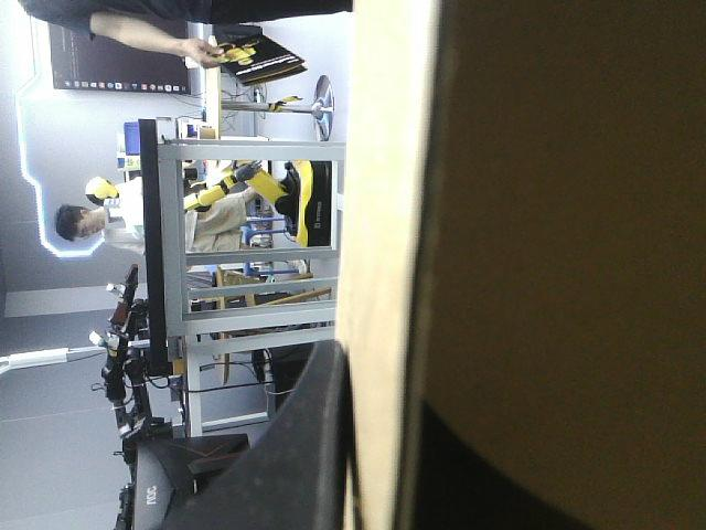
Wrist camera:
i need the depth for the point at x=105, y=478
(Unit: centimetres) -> 282.6
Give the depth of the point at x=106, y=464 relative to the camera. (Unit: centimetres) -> 290.9
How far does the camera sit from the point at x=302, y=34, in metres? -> 3.376
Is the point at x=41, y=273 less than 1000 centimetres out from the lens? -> yes
